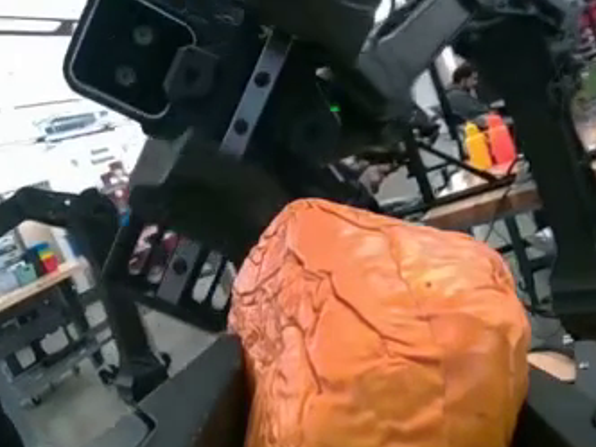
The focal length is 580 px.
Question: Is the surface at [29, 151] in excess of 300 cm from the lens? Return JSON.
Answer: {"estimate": true}

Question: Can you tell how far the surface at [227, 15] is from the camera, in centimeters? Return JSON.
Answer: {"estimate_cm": 23}

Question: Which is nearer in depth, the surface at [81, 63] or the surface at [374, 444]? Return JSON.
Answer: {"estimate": "surface at [374, 444]"}

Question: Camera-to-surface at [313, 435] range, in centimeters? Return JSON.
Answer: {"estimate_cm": 7}

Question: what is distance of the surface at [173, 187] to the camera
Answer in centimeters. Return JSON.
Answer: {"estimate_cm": 21}

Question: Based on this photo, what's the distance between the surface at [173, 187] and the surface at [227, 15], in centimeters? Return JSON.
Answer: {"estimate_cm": 8}

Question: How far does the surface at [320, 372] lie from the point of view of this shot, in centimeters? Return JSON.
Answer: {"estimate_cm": 8}

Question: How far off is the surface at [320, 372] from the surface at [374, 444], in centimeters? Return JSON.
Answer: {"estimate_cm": 1}

